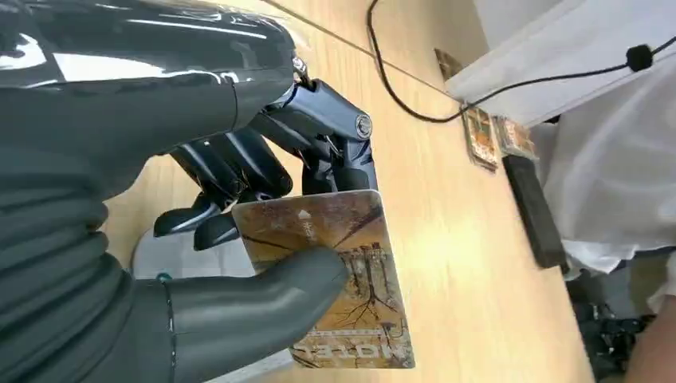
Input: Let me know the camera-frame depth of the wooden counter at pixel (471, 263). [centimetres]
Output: approx. 37.8 cm
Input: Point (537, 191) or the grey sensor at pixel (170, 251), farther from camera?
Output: point (537, 191)
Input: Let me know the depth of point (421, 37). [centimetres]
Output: approx. 47.7 cm
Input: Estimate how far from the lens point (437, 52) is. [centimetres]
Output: approx. 49.0 cm
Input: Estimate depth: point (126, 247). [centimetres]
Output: approx. 17.0 cm
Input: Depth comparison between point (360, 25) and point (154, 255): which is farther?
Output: point (360, 25)
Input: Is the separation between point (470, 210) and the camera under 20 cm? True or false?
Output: false
